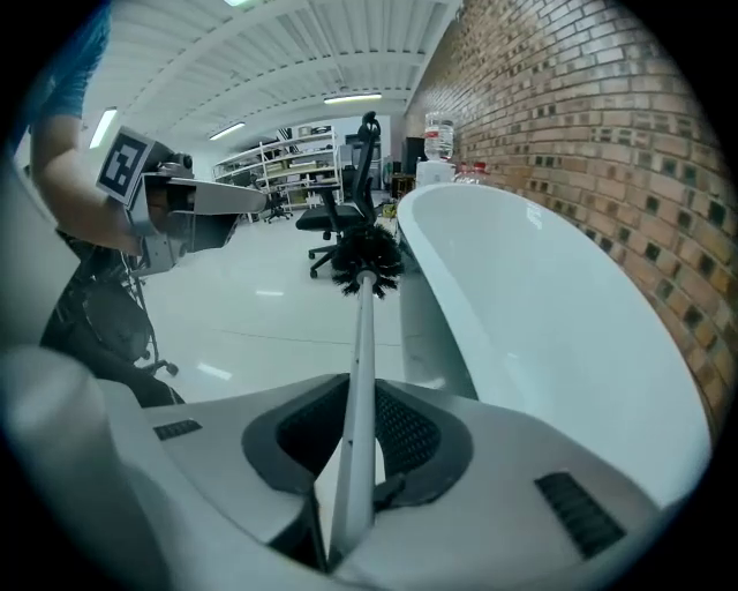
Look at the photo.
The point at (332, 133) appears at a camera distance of 334 centimeters.
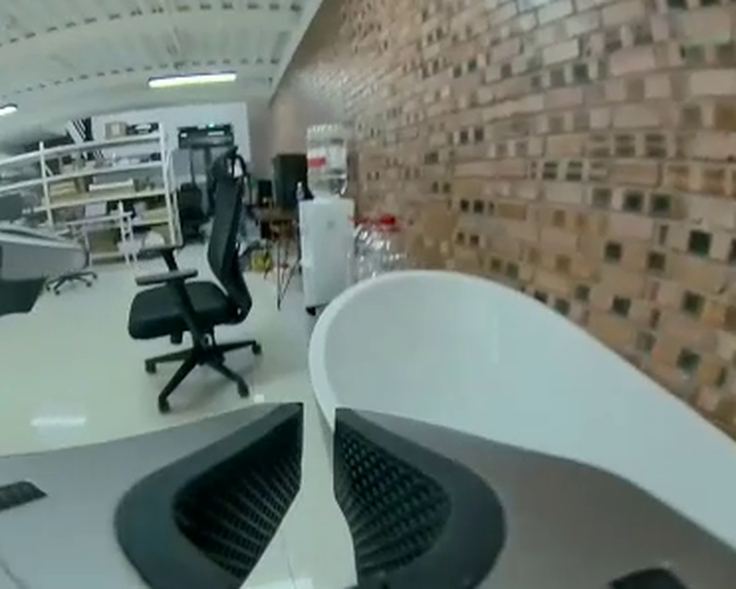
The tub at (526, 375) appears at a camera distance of 80 centimeters.
